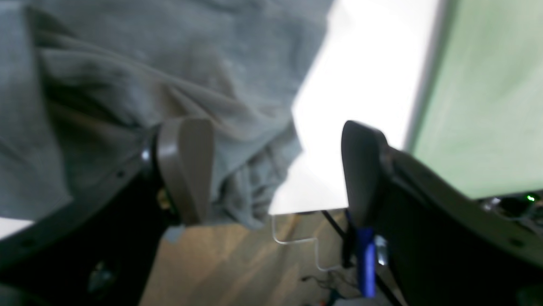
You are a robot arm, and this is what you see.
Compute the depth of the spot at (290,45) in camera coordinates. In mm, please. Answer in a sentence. The distance from the camera to the spot at (290,45) is 161 mm.
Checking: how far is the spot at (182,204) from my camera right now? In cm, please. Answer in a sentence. The spot at (182,204) appears at a camera distance of 8.3 cm.
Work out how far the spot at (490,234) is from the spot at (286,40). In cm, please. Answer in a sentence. distance from the spot at (490,234) to the spot at (286,40) is roughly 14.3 cm
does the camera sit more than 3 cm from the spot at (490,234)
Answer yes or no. Yes
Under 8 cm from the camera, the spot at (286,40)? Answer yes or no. No
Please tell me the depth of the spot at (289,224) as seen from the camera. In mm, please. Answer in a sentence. The depth of the spot at (289,224) is 1150 mm.
